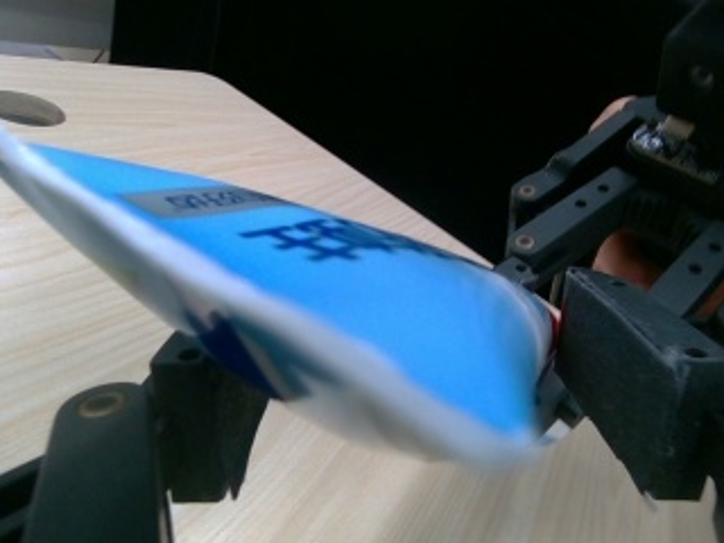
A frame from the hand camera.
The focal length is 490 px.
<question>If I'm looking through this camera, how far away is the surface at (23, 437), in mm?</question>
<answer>Maybe 173 millimeters.</answer>
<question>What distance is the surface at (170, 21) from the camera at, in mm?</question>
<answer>Somewhere near 1227 millimeters.</answer>
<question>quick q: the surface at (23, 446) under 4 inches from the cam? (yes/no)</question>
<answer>No</answer>
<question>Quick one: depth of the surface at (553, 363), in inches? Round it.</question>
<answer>I'd estimate 4 inches.</answer>
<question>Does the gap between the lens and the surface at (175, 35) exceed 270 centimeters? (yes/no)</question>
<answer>No</answer>
